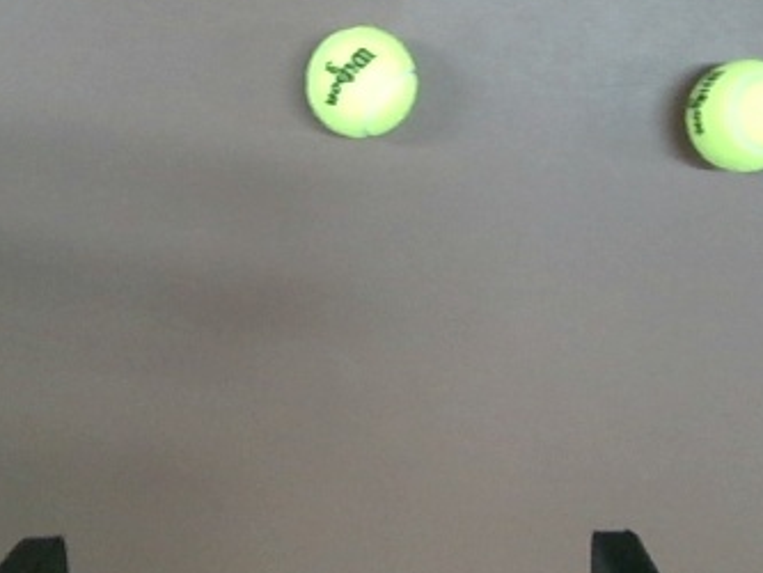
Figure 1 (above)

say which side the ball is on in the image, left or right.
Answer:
right
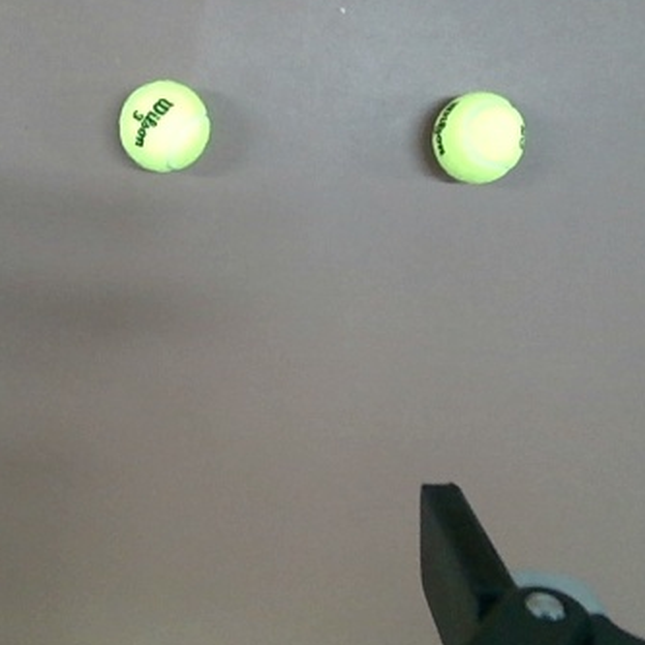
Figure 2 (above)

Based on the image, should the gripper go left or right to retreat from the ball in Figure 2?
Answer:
right
